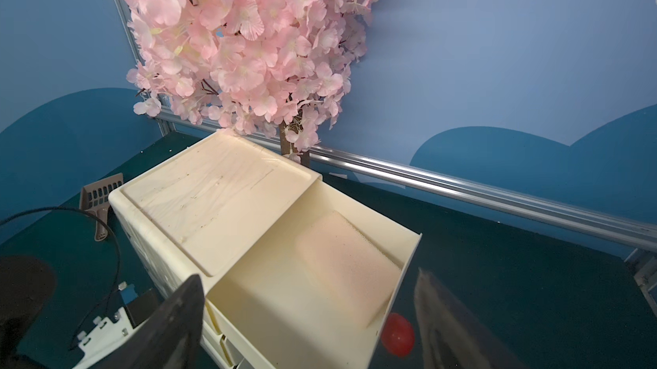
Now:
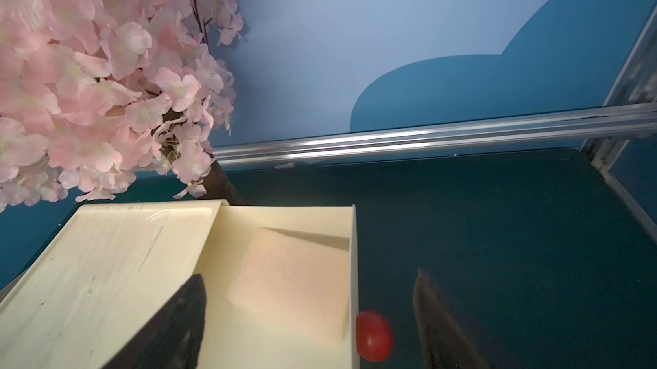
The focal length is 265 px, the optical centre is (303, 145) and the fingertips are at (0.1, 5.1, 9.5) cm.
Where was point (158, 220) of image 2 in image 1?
[271, 164]
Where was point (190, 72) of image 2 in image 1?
[339, 72]
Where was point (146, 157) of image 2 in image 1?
[279, 118]
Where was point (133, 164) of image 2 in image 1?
[276, 119]
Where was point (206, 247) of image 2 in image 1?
[298, 200]
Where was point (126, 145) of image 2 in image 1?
[279, 104]
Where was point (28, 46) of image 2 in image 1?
[280, 23]
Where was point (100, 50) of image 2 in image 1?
[313, 39]
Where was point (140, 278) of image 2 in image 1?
[250, 193]
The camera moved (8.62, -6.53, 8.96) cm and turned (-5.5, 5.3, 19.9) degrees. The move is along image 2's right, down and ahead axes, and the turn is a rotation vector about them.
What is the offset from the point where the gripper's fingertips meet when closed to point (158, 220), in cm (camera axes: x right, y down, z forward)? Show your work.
Same point in image 1: (271, 164)
Lens distortion: small
With the camera's turn undone = (271, 164) rotated by (5.5, -5.3, -19.9) degrees = (251, 153)
Shift in x = 251 − 158 = 93 px
Pixels from centre = 251 − 303 = -52 px
Depth = (focal length × move right − pixels from centre × move ahead) ÷ shift = (265 × 8.62 − (-52) × 8.96) ÷ 93 = (2284.3 − (-465.92)) ÷ 93 = 2750.22 ÷ 93 = 29.6 cm
Right of the camera ≈ -16.2 cm
Down from the camera ≈ 7.9 cm
From the fingertips = (right, down, depth) − fingertips = (-16.2, 7.9, 29.6) − (0.1, 5.1, 9.5) = (-16.3, 2.8, 20.1) cm
Would closing now pinch that exact spot? no
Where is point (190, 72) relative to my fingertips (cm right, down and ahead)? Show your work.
Same point in image 1: (339, 72)
Lens distortion: small
With the camera's turn undone = (339, 72) rotated by (5.5, -5.3, -19.9) degrees = (283, 41)
Shift in x = 283 − 190 = 93 px
Pixels from centre = 283 − 303 = -20 px
Depth = (focal length × move right − pixels from centre × move ahead) ÷ shift = (265 × 8.62 − (-20) × 8.96) ÷ 93 = (2284.3 − (-179.2)) ÷ 93 = 2463.5 ÷ 93 = 26.5 cm
Right of the camera ≈ -11.3 cm
Down from the camera ≈ -6.7 cm
From the fingertips = (right, down, depth) − fingertips = (-11.3, -6.7, 26.5) − (0.1, 5.1, 9.5) = (-11.4, -11.8, 17.0) cm
Would closing now pinch that exact spot? no
